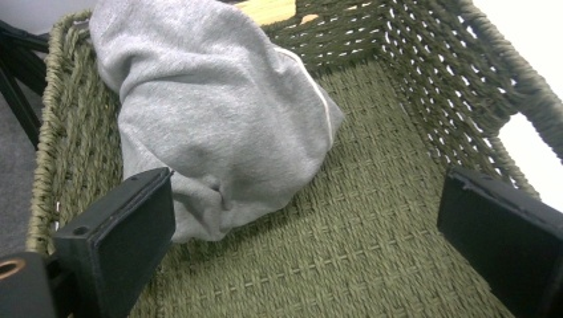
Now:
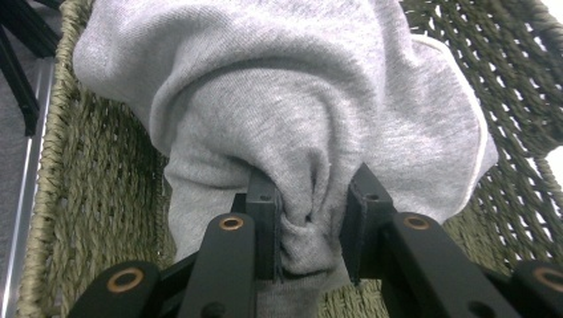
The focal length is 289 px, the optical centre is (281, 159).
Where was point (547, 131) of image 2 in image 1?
[492, 111]
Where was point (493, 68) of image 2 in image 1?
[442, 59]
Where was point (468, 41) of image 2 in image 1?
[418, 37]
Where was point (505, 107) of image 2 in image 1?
[457, 94]
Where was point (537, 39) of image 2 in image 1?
[468, 28]
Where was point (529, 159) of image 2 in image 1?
[485, 139]
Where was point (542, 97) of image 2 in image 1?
[483, 80]
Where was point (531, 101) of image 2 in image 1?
[475, 85]
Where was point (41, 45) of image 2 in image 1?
hidden
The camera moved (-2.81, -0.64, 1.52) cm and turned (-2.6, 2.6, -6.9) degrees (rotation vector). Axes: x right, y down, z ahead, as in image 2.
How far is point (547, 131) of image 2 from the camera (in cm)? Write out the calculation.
Match in image 1: (492, 111)
Lens distortion: small
With the camera's turn undone = (492, 111) rotated by (2.6, -2.6, 6.9) degrees = (479, 124)
Disparity in x = 479 - 547 = -68 px
Pixels from centre = 479 - 281 = 198 px
Depth = (focal length · move right - pixels from centre · move ahead) / disparity = (289 · (-2.81) - 198 · 1.52) / (-68) = (-812.09 - 300.96) / (-68) = -1113.05 / (-68) = 16.4 cm
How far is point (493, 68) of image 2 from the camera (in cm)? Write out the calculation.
Match in image 1: (442, 59)
Lens distortion: small
With the camera's turn undone = (442, 59) rotated by (2.6, -2.6, 6.9) degrees = (439, 66)
Disparity in x = 439 - 493 = -54 px
Pixels from centre = 439 - 281 = 158 px
Depth = (focal length · move right - pixels from centre · move ahead) / disparity = (289 · (-2.81) - 158 · 1.52) / (-54) = (-812.09 - 240.16) / (-54) = -1052.25 / (-54) = 19.5 cm
